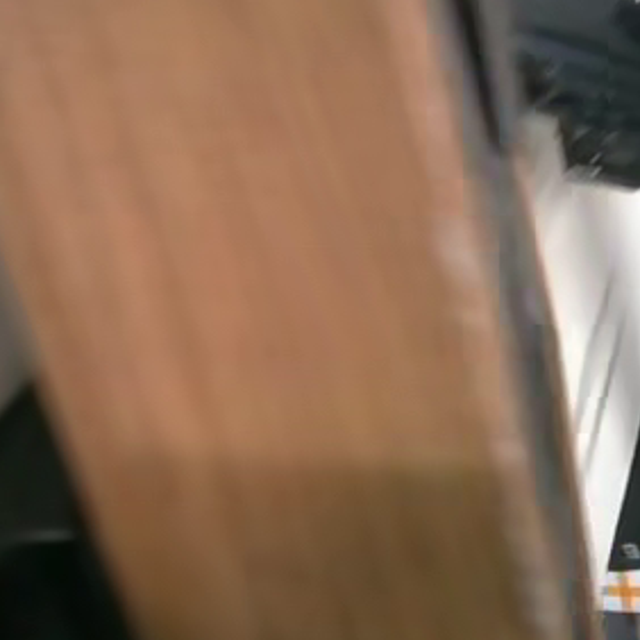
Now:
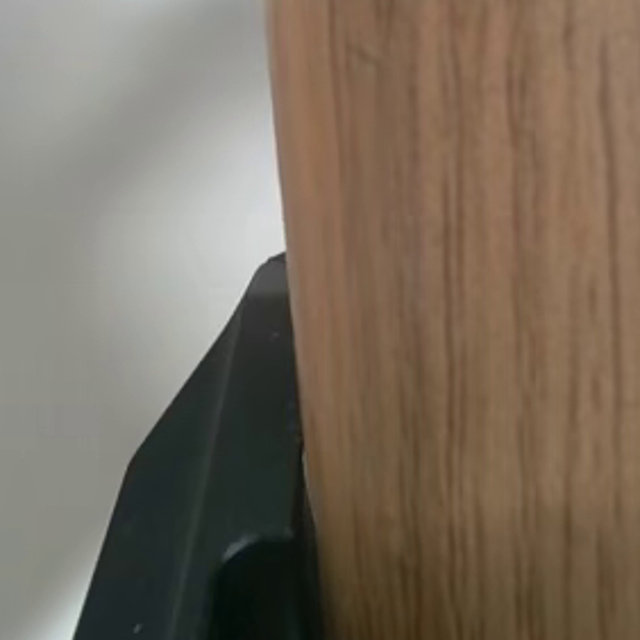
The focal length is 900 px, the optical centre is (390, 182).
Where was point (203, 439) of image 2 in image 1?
on the gripper
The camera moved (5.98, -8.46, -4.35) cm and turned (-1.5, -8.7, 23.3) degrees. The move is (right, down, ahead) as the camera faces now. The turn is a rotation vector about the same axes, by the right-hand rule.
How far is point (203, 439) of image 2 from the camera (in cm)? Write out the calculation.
In image 1: it moves with the camera, so can't triangulate
Depth by eye ≈ 6.8 cm
